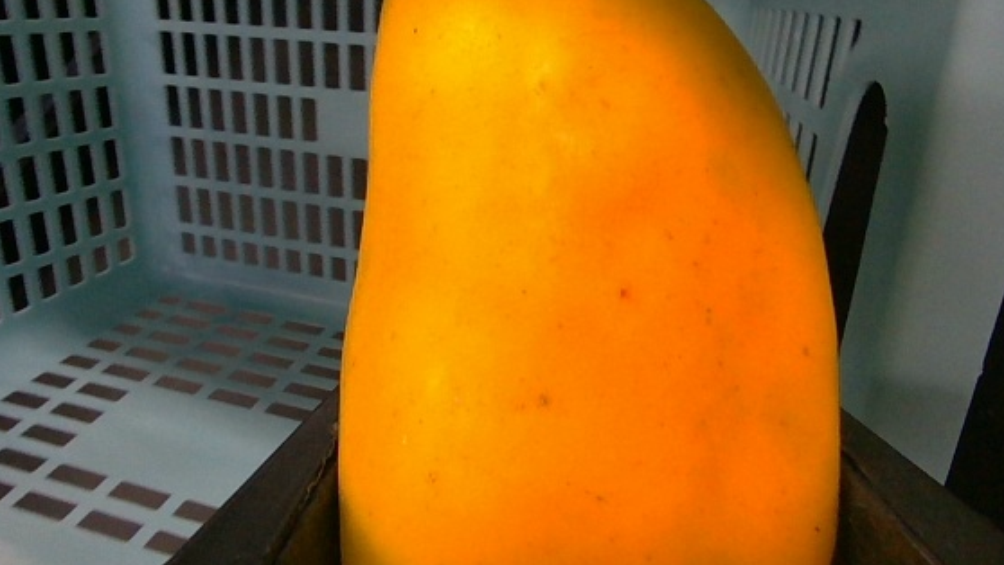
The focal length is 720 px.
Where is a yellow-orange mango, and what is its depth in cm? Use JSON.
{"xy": [589, 425], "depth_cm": 6.7}
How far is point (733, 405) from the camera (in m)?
0.069
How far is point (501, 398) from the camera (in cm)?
6.7
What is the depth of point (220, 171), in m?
0.362
